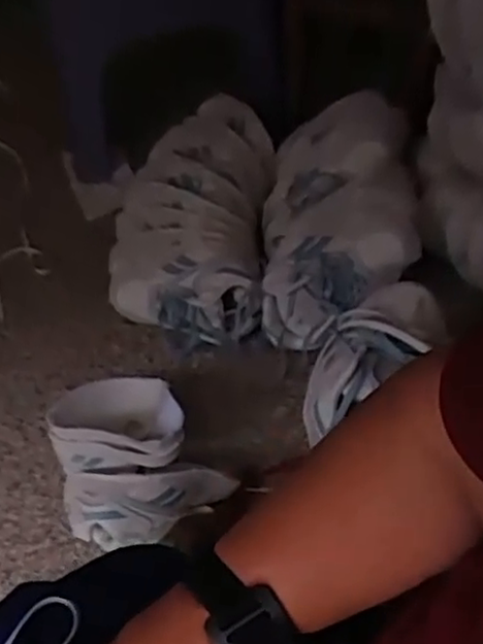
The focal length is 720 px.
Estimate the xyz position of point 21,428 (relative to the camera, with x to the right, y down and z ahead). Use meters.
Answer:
(-0.329, 0.159, 1.048)

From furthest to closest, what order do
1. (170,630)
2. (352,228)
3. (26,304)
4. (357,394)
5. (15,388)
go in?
(26,304) > (15,388) > (352,228) > (357,394) > (170,630)

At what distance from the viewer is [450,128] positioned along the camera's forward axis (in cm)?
96.3

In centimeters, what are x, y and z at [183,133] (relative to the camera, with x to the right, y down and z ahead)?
(-9.5, -28.1, 121.3)

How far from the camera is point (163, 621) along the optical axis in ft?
1.064

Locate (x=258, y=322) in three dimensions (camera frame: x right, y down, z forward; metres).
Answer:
(0.022, 0.006, 1.032)

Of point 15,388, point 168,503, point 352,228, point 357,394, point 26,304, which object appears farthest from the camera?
point 26,304

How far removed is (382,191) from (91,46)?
2.046 ft

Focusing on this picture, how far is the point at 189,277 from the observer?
1036 millimetres

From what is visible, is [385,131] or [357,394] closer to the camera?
[357,394]

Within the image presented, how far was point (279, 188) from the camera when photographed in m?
1.077

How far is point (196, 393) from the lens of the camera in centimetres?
106.5

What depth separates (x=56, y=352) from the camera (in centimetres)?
114.3

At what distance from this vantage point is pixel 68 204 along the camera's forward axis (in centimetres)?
132.8

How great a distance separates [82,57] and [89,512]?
0.880m

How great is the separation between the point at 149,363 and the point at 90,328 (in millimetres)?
135

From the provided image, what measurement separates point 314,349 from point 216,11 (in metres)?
0.573

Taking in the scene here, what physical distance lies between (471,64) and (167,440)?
1.686ft

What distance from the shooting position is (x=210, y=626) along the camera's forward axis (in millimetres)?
314

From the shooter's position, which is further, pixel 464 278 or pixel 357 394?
pixel 464 278

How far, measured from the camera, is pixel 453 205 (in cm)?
97.3

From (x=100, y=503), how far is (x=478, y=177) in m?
0.617

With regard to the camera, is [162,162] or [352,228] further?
[162,162]
